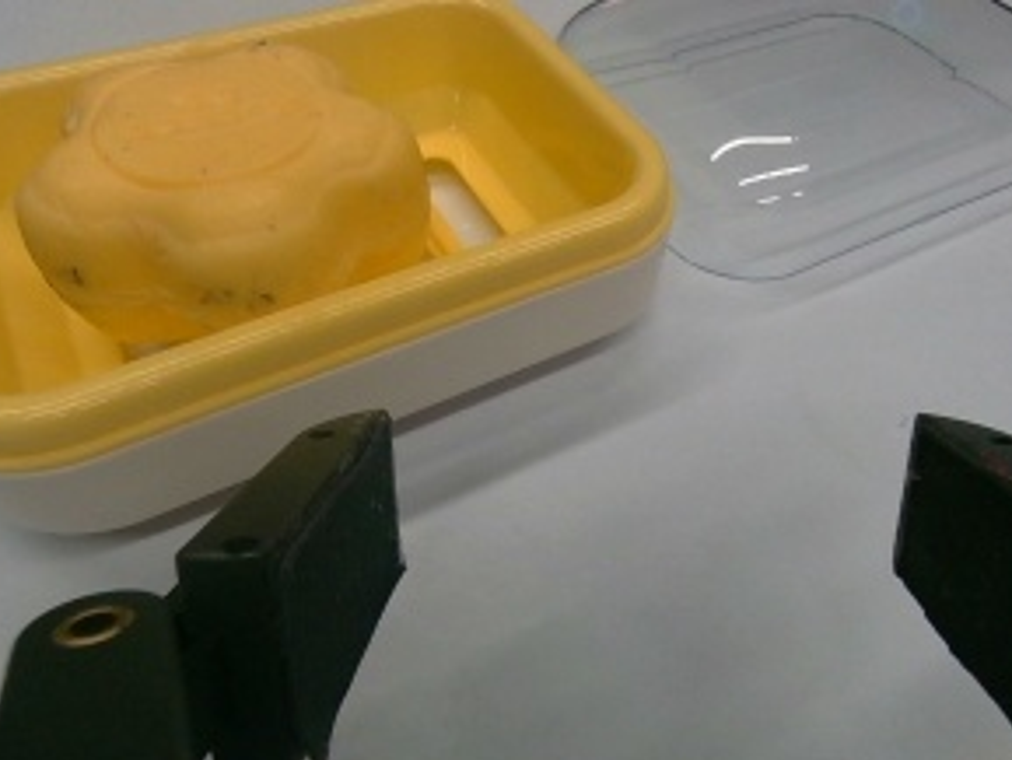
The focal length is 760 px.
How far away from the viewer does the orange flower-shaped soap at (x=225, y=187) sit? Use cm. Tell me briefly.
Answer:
The camera is 11.5 centimeters from the orange flower-shaped soap at (x=225, y=187).
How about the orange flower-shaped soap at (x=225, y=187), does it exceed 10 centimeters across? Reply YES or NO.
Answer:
NO
